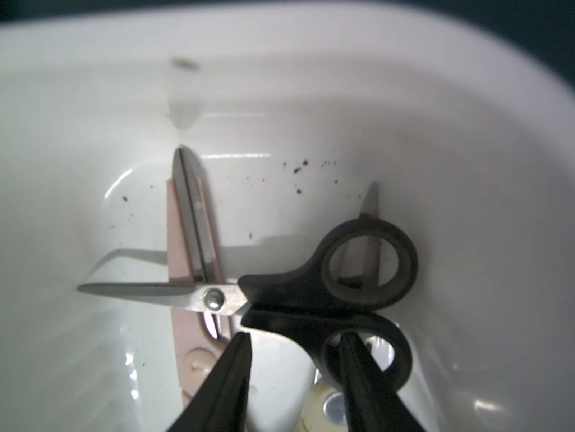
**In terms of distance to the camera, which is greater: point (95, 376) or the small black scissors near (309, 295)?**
point (95, 376)

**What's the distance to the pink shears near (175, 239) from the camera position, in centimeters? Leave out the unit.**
9.6

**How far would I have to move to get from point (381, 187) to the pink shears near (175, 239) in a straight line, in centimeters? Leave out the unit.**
8.2

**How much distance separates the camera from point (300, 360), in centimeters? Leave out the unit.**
11.3

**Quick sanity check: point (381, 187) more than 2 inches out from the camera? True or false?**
true

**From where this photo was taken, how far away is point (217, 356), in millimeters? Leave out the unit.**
106

